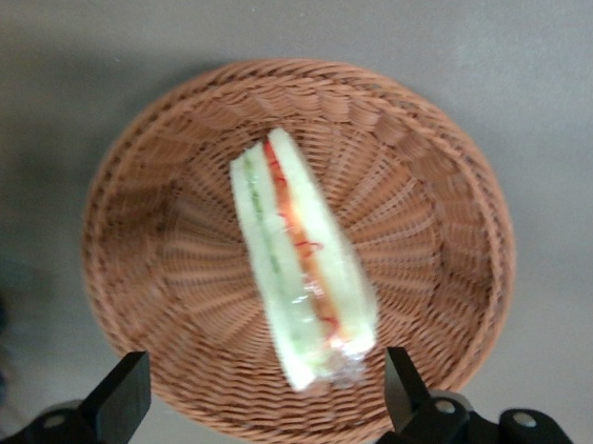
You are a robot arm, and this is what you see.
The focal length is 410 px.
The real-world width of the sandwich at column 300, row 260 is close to 58 mm.
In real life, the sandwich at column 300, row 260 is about 152 mm long.
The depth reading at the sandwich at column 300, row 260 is 224 mm.
